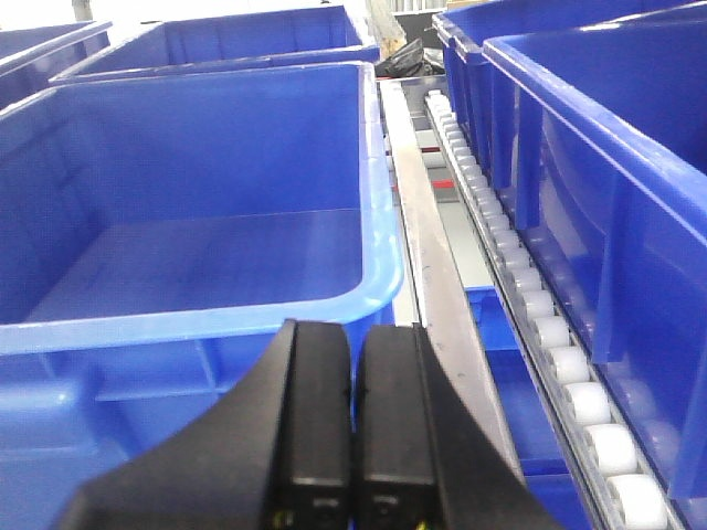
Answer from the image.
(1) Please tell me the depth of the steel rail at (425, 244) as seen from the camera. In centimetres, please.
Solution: 50.0 centimetres.
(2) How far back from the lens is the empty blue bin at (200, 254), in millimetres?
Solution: 555 millimetres.
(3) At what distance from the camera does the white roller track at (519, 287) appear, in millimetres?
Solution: 482 millimetres.
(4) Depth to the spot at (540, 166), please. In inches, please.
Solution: 18.3 inches.
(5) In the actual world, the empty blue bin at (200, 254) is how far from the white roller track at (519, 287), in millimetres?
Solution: 311 millimetres.
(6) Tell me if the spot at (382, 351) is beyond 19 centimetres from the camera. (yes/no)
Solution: No.
